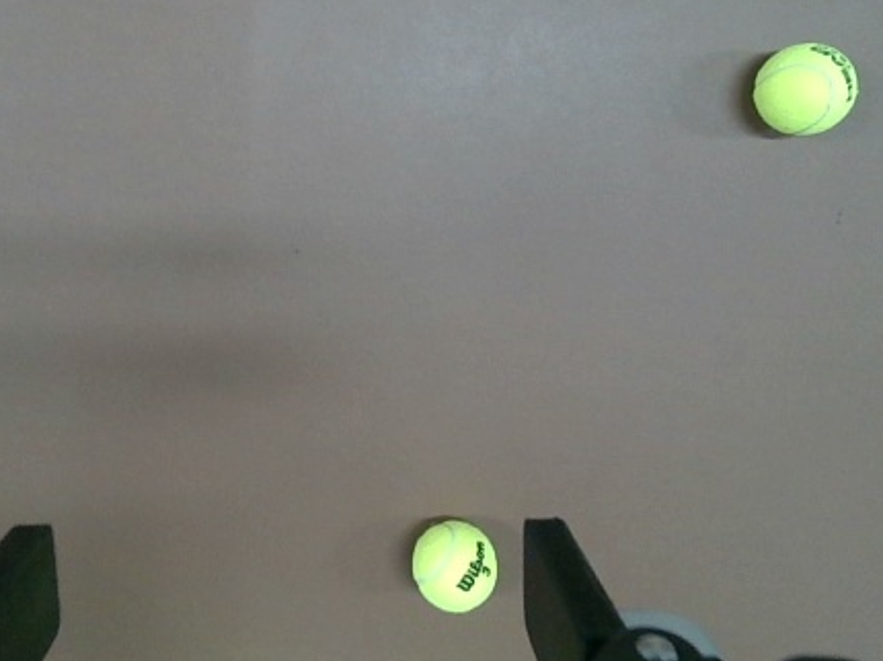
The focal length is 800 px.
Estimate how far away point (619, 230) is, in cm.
63.1
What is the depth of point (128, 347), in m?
0.65
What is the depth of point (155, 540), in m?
0.67
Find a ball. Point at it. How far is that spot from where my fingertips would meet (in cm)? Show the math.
Where the fingertips would meet: pixel (291, 532), depth ≈ 16.4 cm
Ball: pixel (805, 87), depth ≈ 56.4 cm
Forward = object depth − fingertip depth = 56.4 − 16.4 = 40.0 cm
Right of the fingertips ≈ 34.1 cm
Down from the fingertips ≈ -17.2 cm
Straight-line distance = √(forward² + right² + down²) = √(40.0² + 34.1² + (-17.2)²) = 55.3 cm
